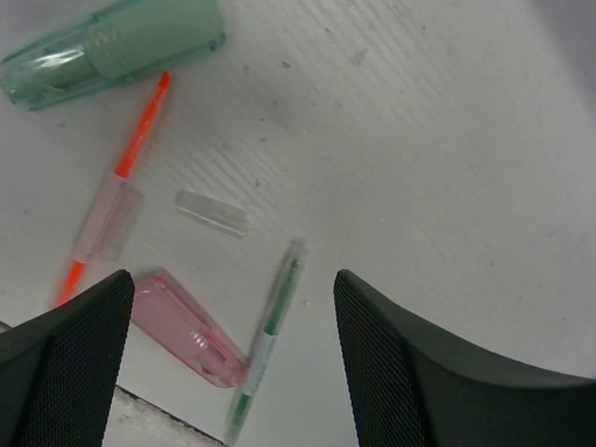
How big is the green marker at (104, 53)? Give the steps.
Physical size: about 8.4 cm
Edge pixels: (9, 97), (218, 1)
Size in the image = sqrt((218 - 9)^2 + (97 - 1)^2) = 230 px
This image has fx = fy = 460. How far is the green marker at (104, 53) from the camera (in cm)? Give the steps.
Depth = focal length * physical size / size in the image = 460 * 8.4 / 230 = 16.8 cm
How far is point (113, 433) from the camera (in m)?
0.271
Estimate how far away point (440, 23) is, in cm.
17.5
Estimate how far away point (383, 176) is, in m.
0.206
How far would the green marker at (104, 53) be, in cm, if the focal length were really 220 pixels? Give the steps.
Depth = focal length * physical size / size in the image = 220 * 8.4 / 230 = 8.0 cm
